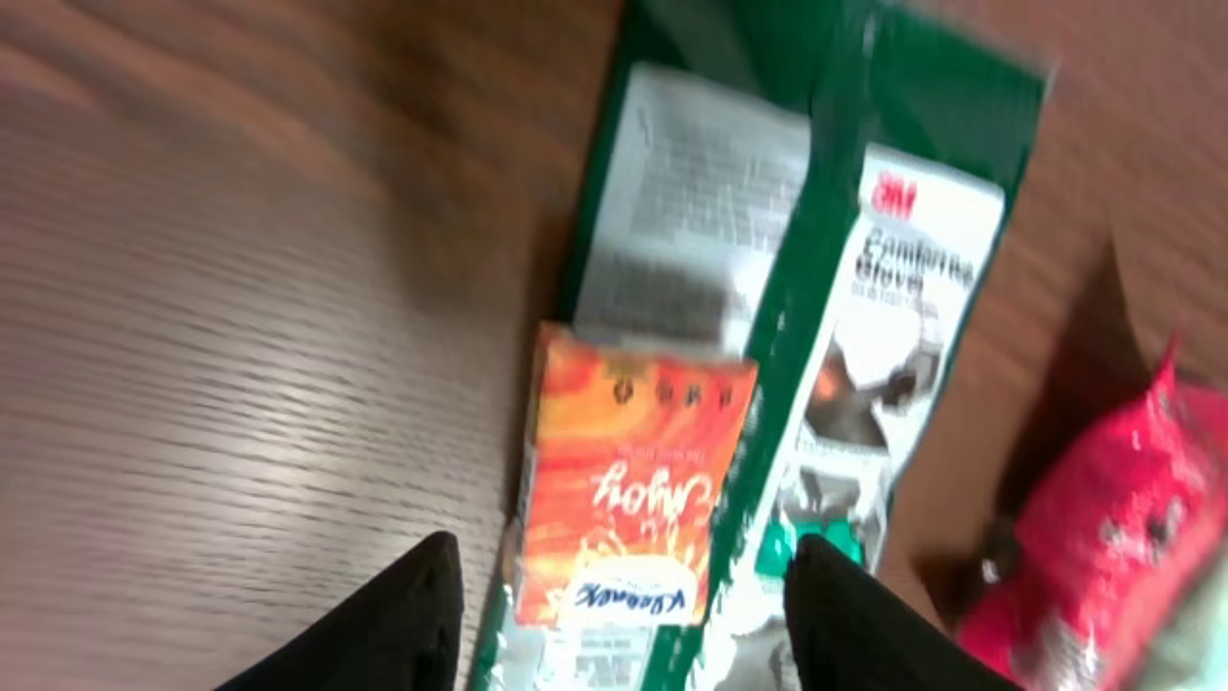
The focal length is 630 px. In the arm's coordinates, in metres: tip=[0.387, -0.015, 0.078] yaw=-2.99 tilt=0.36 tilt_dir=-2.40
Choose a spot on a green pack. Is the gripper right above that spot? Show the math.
Green pack: at (816, 131)
Going straight down, the gripper lands at: (550, 443)
Gap right in the picture ~ 0.080 m
Gap up in the picture ~ 0.071 m
Picture right, in the arm's axes = (cos(yaw), sin(yaw)) = (cos(-2.99), sin(-2.99)) = (-0.989, -0.151)
Picture up, in the arm's axes = (-sin(yaw), cos(yaw)) = (0.151, -0.989)
Move = gap right * picture right + gap up * picture up = 0.080 * (-0.989, -0.151) + 0.071 * (0.151, -0.989) = (-0.068, -0.082) m
New position = tip + move = (0.387, -0.015) + (-0.068, -0.082) = (0.319, -0.097) m
Distance to move = sqrt((-0.068)**2 + (-0.082)**2) = 0.107 m
Lined up (within 0.02 m)? 0.107 >= 0.02, so no
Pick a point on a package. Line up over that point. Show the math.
Package: at (1119, 526)
Going straight down, the gripper lands at: (550, 443)
Gap right in the picture ~ 0.182 m
Gap up in the picture ~ -0.048 m
Picture right, in the arm's axes = (cos(yaw), sin(yaw)) = (cos(-2.99), sin(-2.99)) = (-0.989, -0.151)
Picture up, in the arm's axes = (-sin(yaw), cos(yaw)) = (0.151, -0.989)
Move = gap right * picture right + gap up * picture up = 0.182 * (-0.989, -0.151) + (-0.048) * (0.151, -0.989) = (-0.187, 0.020) m
New position = tip + move = (0.387, -0.015) + (-0.187, 0.020) = (0.200, 0.005) m
Distance to move = sqrt((-0.187)**2 + 0.020**2) = 0.188 m
Lined up before moving (within 0.02 m)? 0.188 >= 0.02, so no
